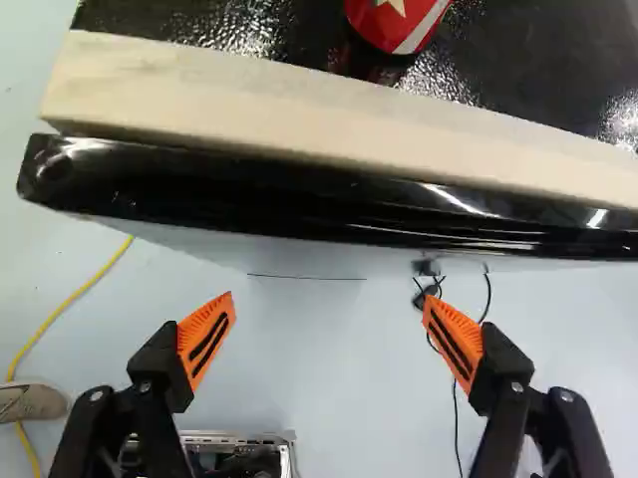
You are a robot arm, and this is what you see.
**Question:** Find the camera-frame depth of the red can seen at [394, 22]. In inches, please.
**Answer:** ~5.3 in.

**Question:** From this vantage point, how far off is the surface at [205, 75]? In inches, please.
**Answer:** ~4.7 in.

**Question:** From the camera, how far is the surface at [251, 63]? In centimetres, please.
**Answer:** ~12.7 cm.

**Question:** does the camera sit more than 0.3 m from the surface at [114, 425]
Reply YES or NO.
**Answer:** NO.

